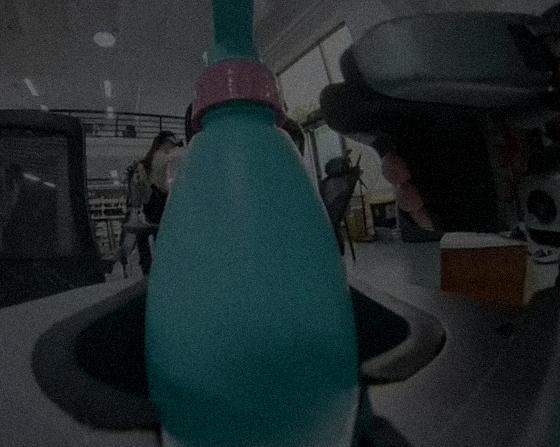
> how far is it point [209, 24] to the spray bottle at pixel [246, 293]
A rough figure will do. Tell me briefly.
About 6.3 metres, straight-line.
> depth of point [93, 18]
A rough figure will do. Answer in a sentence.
Its depth is about 2.2 metres.
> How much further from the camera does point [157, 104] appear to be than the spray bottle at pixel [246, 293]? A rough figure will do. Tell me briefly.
Roughly 4.7 metres.
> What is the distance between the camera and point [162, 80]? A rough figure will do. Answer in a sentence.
That's 4.4 metres.
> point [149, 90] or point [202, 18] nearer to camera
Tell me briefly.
Should be point [202, 18].
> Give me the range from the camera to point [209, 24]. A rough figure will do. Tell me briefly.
Approximately 3.6 metres.
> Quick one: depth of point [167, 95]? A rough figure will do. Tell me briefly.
4.8 metres.
